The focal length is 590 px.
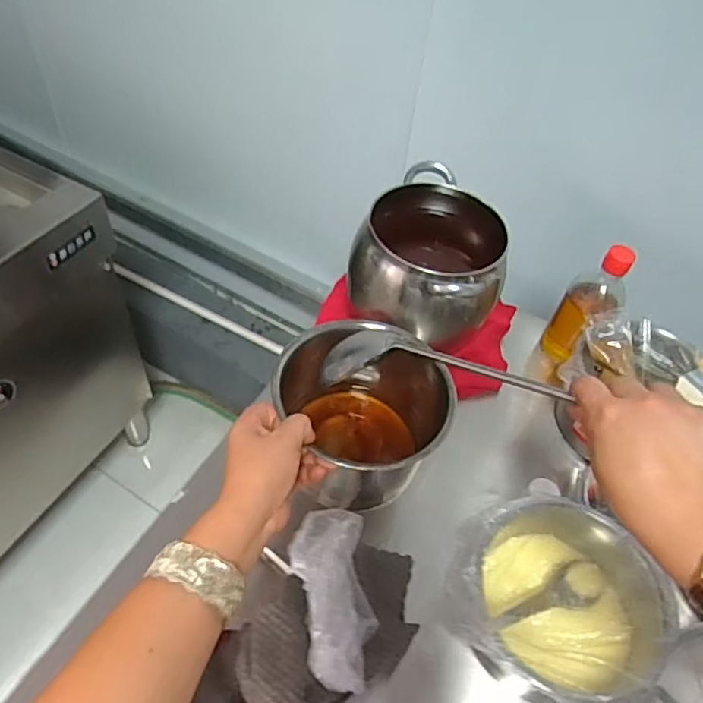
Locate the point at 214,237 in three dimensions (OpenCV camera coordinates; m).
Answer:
(-0.330, -0.275, 1.411)

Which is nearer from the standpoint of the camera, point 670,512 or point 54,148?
point 670,512

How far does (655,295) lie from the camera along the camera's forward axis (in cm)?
102.0

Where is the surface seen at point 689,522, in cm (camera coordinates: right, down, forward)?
(18.5, 9.4, 32.0)

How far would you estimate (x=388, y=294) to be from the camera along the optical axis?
700 millimetres

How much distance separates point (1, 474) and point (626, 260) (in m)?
1.113

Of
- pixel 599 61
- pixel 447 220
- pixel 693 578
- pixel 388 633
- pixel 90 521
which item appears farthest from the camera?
pixel 90 521

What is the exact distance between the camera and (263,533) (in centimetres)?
41.6

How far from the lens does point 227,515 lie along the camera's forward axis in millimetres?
401

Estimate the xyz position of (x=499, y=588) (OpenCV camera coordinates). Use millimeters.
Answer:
(127, 203, 501)

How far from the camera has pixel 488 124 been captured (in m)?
1.160

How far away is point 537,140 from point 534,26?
19.3 cm

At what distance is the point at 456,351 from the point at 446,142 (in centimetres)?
66.4

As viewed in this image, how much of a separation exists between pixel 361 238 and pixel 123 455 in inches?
41.12

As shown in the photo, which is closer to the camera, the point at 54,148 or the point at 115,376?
the point at 115,376

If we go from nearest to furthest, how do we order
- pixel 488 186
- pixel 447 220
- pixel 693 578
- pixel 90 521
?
pixel 693 578, pixel 447 220, pixel 488 186, pixel 90 521

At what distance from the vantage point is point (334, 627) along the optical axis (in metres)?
0.466

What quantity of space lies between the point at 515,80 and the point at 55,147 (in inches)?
42.20

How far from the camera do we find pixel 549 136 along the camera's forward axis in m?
1.105

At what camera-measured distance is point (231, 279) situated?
1.469 meters

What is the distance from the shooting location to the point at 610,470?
1.155ft

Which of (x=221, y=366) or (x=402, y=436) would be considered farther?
(x=221, y=366)

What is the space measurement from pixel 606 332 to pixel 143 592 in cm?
53.3
